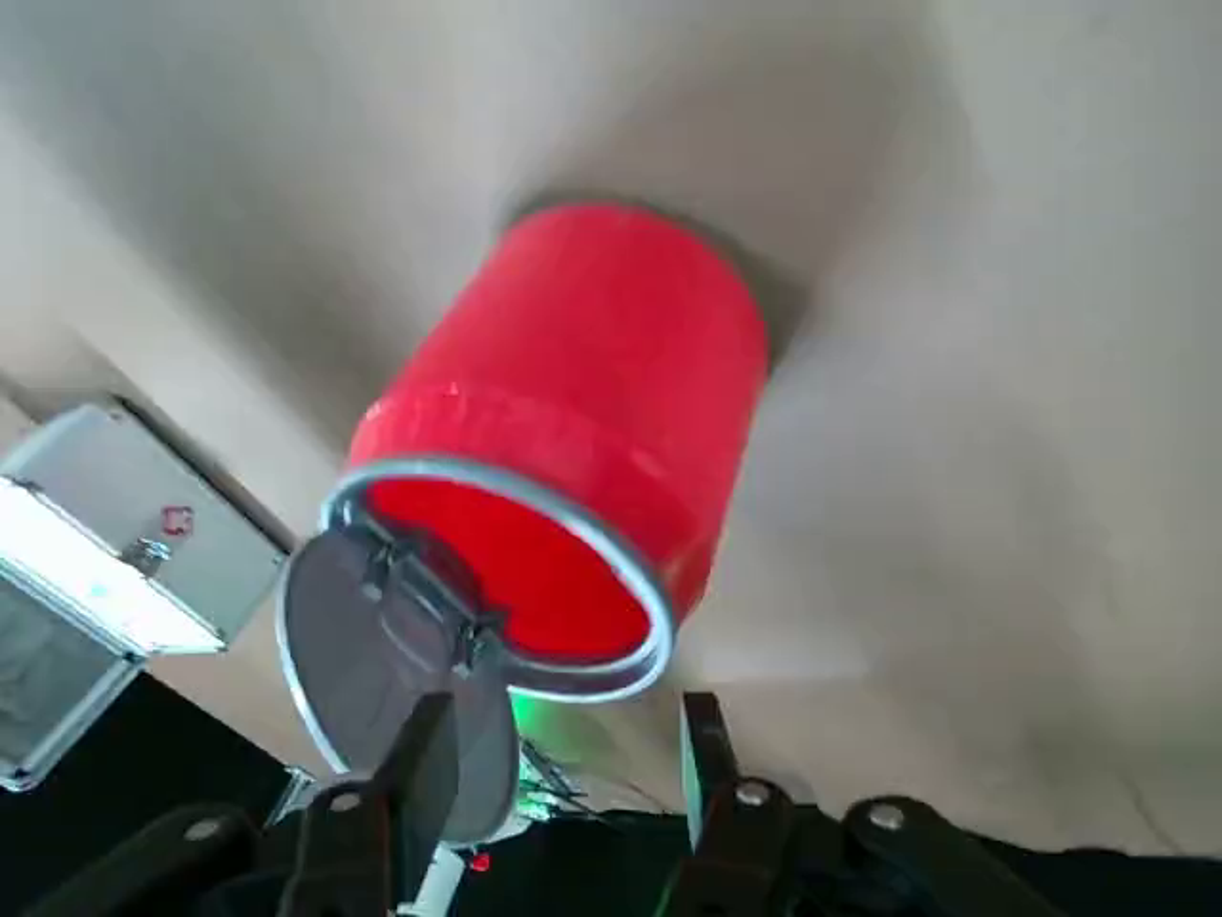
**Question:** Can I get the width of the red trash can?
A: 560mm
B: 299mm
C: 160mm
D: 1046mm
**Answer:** C

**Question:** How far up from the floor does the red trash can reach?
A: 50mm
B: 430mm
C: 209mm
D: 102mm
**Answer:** C

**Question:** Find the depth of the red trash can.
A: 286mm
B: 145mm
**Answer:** A

